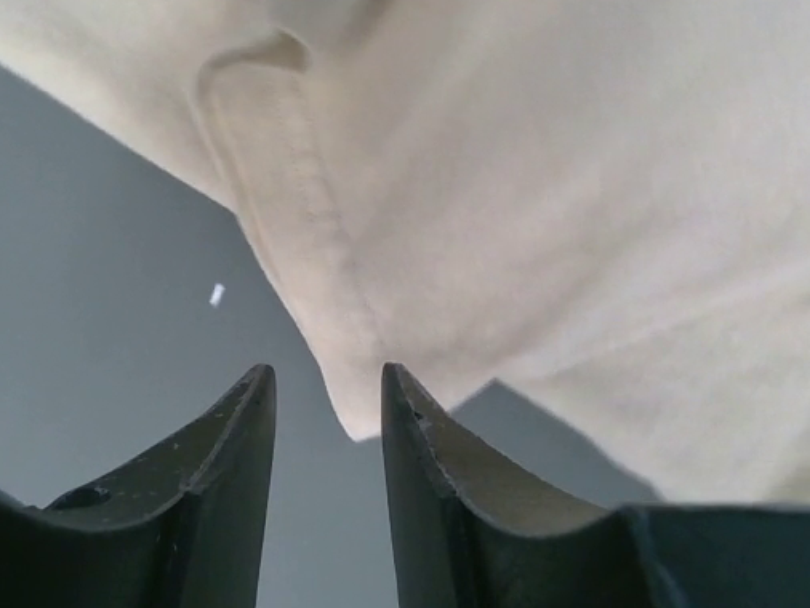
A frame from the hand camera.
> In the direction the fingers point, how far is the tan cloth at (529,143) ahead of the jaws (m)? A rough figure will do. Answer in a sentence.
To be level with the tan cloth at (529,143), the gripper must still advance 0.07 meters.
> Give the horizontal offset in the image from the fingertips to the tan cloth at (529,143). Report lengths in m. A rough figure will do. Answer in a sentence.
In the left-right direction, the tan cloth at (529,143) is displaced from the claw by 0.06 meters to the right.
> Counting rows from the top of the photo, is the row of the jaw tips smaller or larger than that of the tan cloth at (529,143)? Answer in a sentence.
The row number is larger for the jaw tips.
